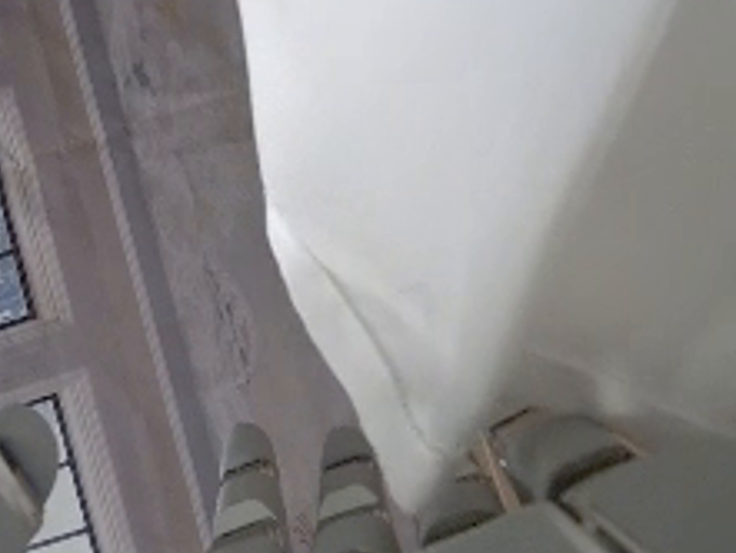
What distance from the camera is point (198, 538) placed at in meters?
0.576

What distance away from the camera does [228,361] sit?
0.601 m

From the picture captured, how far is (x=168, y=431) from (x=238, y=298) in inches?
4.61

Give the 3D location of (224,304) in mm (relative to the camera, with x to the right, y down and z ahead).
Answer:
(-122, 22, 607)

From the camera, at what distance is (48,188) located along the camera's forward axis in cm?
60.2

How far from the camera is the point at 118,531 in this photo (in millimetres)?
568

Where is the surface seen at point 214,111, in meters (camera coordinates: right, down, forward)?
(-0.133, -0.125, 0.632)

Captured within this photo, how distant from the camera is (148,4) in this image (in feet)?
2.094

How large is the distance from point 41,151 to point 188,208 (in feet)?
0.436

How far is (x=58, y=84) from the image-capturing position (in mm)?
617

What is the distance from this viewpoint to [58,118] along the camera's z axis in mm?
613

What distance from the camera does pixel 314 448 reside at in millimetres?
601

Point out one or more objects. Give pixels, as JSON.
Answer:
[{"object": "napkin", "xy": [591, 68]}]
